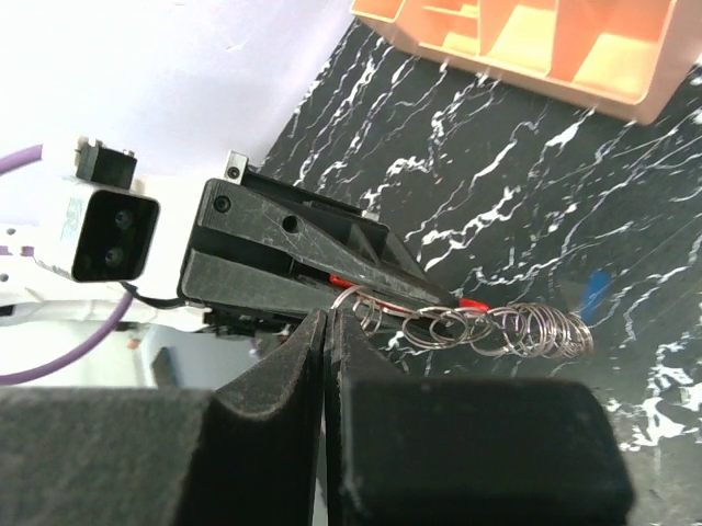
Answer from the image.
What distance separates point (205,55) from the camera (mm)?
Its depth is about 606 millimeters.
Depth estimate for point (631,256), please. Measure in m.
Around 0.339 meters.
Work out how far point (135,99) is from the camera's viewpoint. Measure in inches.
It's roughly 24.1 inches from the lens.
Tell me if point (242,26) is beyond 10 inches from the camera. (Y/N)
Y
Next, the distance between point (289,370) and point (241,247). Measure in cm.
It's about 13.0 centimeters.
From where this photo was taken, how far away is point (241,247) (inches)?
Close to 8.2 inches.
